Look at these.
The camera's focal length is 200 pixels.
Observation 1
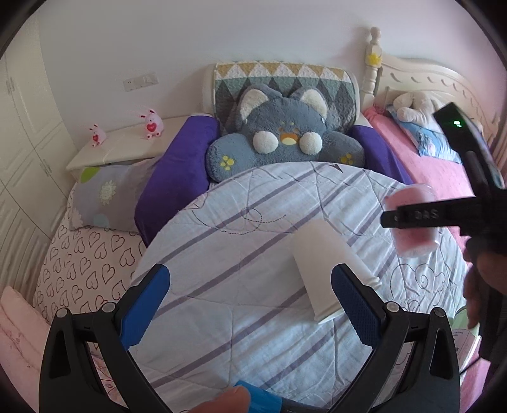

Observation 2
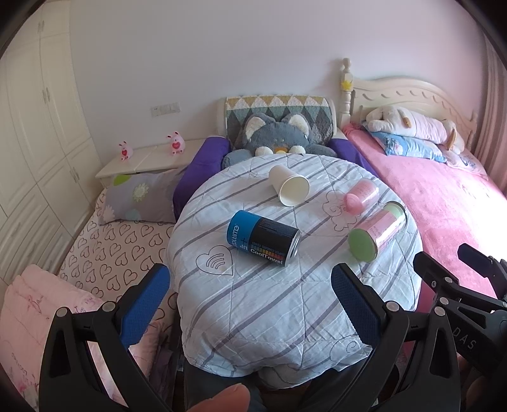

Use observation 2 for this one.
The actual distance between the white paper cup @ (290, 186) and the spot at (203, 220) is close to 20.3 centimetres.
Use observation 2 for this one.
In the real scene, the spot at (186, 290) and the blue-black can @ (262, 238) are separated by 16.0 centimetres, point to point.
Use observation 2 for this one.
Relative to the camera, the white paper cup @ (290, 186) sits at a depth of 41.3 centimetres.
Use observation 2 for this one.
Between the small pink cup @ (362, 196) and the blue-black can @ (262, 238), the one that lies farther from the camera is the small pink cup.
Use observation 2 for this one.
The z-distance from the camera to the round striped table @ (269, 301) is 27.3 centimetres.
